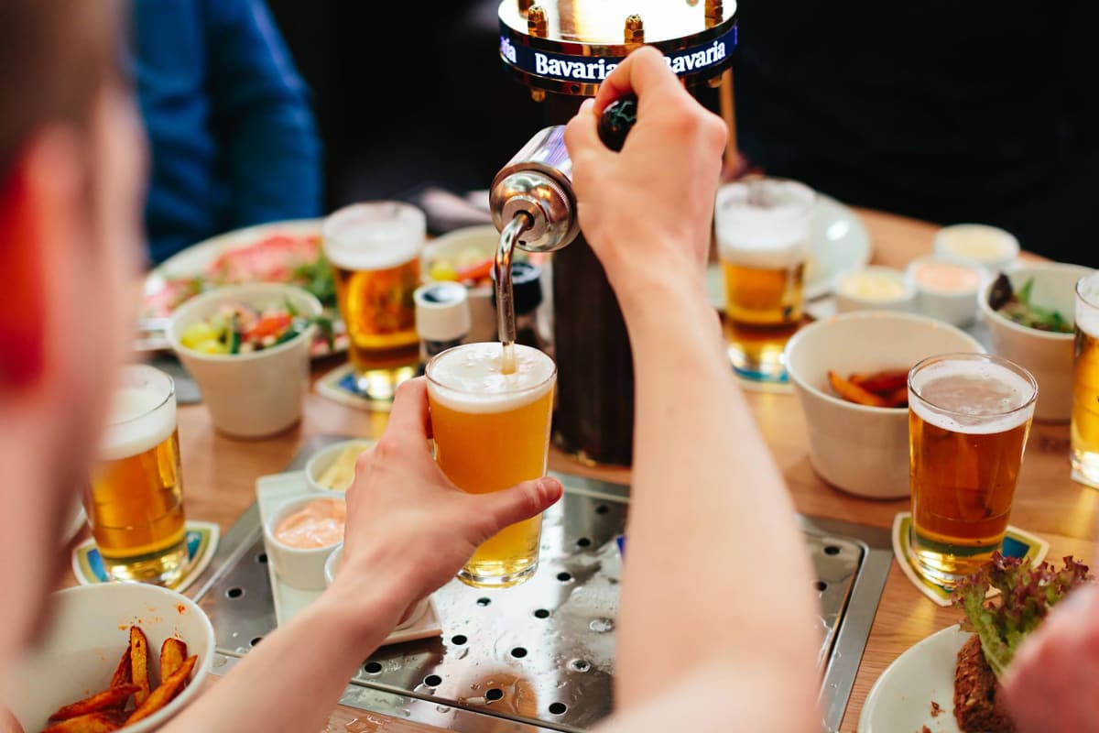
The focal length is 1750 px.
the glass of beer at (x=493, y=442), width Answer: 6.3 cm
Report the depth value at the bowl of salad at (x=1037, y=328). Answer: 119.7 cm
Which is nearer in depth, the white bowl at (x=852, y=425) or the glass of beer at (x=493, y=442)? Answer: The glass of beer
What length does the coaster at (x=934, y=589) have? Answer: 9.6 cm
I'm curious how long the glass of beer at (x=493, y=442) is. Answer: 13.5 cm
